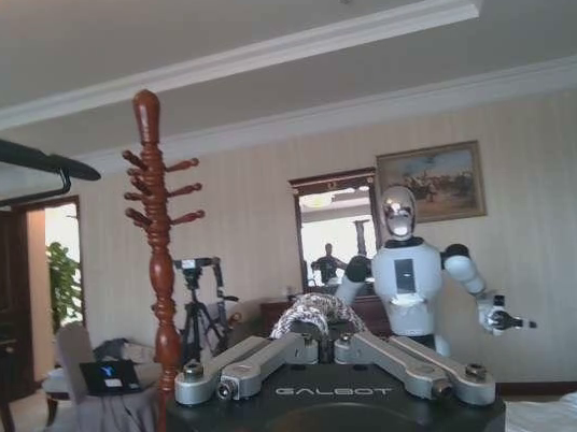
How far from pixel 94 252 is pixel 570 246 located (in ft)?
14.084

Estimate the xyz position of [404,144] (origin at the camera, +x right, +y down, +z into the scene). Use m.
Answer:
(0.963, -0.595, 3.506)

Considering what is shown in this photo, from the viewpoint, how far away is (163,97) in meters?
3.199

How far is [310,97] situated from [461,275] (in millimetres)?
2237

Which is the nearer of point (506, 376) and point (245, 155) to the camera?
point (506, 376)

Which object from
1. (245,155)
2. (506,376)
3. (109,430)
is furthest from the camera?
(245,155)

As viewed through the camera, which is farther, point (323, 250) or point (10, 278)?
point (10, 278)

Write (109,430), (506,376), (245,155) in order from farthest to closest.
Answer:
1. (245,155)
2. (506,376)
3. (109,430)

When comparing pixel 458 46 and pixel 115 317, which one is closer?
pixel 458 46

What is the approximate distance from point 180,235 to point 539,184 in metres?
3.116

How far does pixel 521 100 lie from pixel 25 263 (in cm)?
510.6

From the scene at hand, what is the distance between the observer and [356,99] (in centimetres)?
358.8

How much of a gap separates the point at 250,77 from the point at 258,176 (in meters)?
1.055

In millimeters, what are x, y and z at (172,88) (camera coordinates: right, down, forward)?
(-825, -912, 3065)

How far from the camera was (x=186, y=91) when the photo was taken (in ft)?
10.341

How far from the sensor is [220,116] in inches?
146.06

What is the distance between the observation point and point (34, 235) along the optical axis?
486.5 cm

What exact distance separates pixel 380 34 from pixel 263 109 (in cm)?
128.9

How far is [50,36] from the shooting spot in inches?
99.29

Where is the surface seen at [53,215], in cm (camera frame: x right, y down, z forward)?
(-261.8, -0.5, 474.3)

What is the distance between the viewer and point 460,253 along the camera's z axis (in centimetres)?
167.4

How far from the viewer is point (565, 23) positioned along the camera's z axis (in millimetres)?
2656

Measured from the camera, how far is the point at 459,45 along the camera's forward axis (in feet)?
9.296
